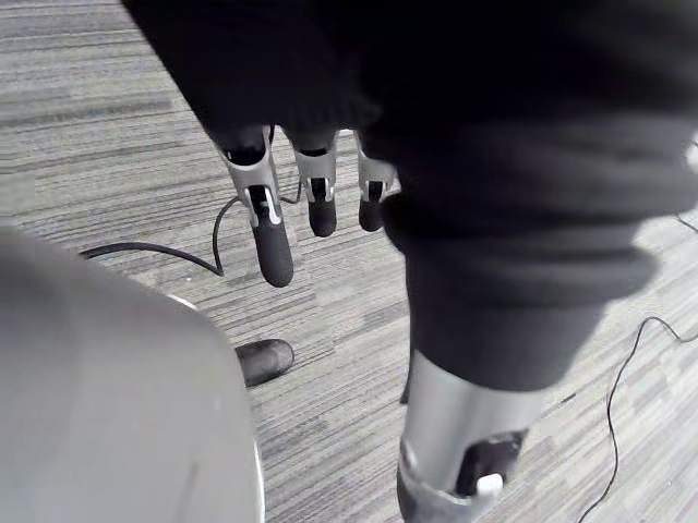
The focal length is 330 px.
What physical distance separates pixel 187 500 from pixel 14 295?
10.4 centimetres

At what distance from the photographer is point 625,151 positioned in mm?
53

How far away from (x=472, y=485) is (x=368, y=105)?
0.090 meters

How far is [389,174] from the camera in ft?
0.426

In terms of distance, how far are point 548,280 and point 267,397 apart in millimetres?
593

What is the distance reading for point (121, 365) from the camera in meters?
0.137

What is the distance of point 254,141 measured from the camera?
4.13 inches

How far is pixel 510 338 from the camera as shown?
0.066 metres

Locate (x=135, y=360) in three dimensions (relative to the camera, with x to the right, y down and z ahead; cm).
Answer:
(-9.4, 3.6, 14.1)

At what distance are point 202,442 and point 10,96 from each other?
661 millimetres

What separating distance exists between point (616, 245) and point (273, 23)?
75mm

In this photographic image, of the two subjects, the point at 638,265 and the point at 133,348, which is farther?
the point at 133,348

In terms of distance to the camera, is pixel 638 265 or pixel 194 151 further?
pixel 194 151

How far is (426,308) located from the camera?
2.90 inches

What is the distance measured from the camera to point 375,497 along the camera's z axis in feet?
2.081

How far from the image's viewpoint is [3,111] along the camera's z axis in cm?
48.4

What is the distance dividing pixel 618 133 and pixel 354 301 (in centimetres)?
61.1

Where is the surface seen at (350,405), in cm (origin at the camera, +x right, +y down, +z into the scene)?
(-1.4, 25.1, 63.4)

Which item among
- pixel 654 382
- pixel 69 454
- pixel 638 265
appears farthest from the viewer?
pixel 654 382

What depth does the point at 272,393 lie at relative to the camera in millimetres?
584

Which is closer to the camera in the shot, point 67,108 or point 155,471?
point 155,471

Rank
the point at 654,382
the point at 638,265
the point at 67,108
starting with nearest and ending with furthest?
the point at 638,265, the point at 67,108, the point at 654,382

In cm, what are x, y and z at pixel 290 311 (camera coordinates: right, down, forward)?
(-12.4, 6.8, 60.8)
